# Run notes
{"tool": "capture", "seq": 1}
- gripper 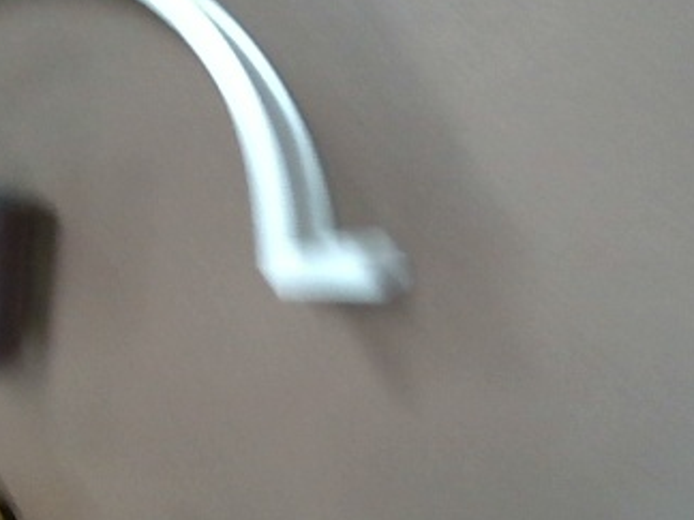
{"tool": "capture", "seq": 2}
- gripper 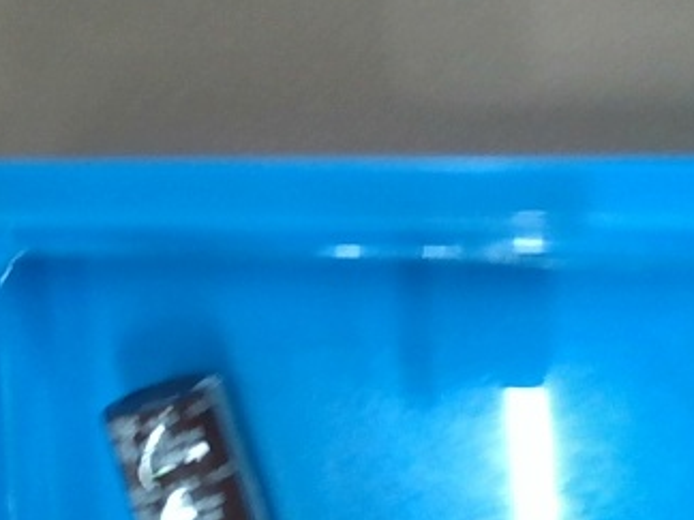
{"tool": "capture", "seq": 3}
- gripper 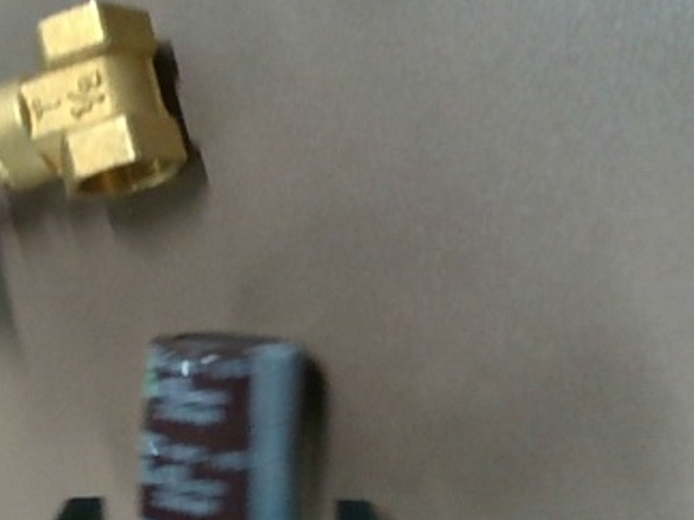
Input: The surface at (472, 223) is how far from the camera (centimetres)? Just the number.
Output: 15.7
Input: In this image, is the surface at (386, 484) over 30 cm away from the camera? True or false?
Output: false
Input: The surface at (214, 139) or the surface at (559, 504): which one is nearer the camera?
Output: surface at (559, 504)
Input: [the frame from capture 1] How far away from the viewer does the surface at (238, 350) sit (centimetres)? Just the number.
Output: 21.5
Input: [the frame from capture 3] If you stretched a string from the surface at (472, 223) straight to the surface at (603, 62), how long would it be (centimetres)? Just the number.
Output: 3.6
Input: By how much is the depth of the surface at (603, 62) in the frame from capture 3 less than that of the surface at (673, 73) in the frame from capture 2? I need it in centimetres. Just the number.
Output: 4.3
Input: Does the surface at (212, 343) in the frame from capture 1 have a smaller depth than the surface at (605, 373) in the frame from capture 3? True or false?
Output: false
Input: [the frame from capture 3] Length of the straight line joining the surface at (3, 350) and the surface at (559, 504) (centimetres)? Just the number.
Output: 13.1
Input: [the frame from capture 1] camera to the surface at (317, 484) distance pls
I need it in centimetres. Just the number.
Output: 21.5
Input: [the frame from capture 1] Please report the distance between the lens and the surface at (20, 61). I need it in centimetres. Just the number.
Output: 21.8
